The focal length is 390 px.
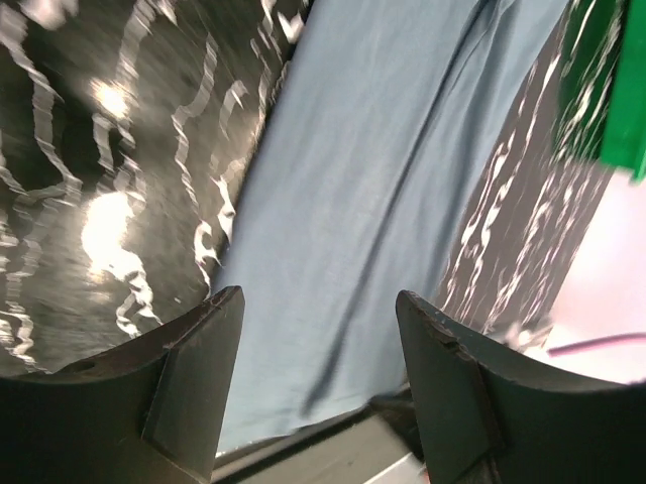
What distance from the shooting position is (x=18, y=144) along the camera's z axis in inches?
6.06

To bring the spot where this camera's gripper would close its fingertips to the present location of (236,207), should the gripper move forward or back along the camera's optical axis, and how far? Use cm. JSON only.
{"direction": "forward", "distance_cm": 8.0}

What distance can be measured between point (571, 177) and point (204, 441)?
24.37 inches

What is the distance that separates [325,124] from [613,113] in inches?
19.97

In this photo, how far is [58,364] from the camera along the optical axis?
19.8cm

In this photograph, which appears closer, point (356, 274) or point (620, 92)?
point (356, 274)

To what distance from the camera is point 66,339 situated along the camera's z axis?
7.69 inches

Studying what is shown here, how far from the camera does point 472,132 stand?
0.35 meters

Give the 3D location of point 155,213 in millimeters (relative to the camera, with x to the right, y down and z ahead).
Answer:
(-86, -17, 200)

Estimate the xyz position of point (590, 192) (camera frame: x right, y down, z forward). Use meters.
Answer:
(0.440, -0.089, 0.644)

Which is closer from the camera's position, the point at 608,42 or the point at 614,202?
the point at 608,42

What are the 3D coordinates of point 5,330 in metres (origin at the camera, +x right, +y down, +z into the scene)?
(-0.145, 0.038, 0.177)

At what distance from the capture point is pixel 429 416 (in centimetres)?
10.3

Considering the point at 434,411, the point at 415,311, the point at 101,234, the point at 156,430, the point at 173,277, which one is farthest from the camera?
the point at 173,277

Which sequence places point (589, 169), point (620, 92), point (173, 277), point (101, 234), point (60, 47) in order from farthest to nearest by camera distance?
point (589, 169) → point (620, 92) → point (173, 277) → point (101, 234) → point (60, 47)

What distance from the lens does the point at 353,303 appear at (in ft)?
1.11

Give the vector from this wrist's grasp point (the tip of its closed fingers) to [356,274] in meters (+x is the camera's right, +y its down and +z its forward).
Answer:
(0.029, 0.005, 0.177)

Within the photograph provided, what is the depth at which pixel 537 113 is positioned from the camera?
1.375 ft

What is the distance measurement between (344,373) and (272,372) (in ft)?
0.31

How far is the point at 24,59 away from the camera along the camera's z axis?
0.15 m

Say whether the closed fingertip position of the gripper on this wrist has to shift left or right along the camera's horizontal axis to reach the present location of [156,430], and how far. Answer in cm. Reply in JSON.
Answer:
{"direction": "left", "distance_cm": 3.0}

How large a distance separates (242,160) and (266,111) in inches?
1.19

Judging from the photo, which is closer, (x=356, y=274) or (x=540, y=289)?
(x=356, y=274)

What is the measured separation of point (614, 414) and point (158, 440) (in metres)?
0.07

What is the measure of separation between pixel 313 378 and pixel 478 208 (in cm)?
24.5

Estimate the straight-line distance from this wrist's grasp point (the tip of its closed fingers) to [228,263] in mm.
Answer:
108

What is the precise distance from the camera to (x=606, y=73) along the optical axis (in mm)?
495
